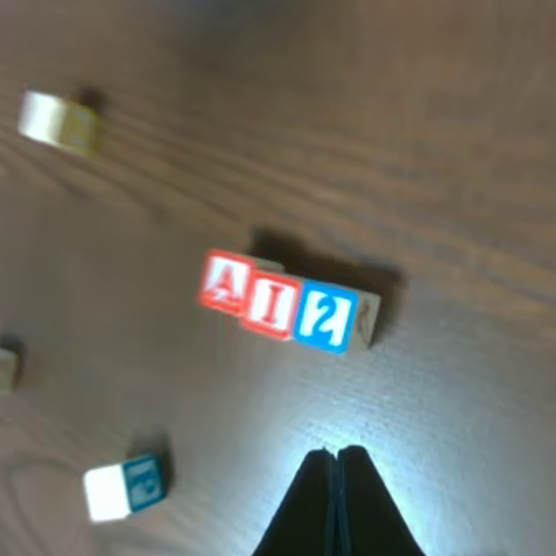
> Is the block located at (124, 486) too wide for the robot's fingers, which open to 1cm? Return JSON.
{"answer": true}
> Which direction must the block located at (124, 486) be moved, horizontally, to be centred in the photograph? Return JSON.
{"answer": "right"}
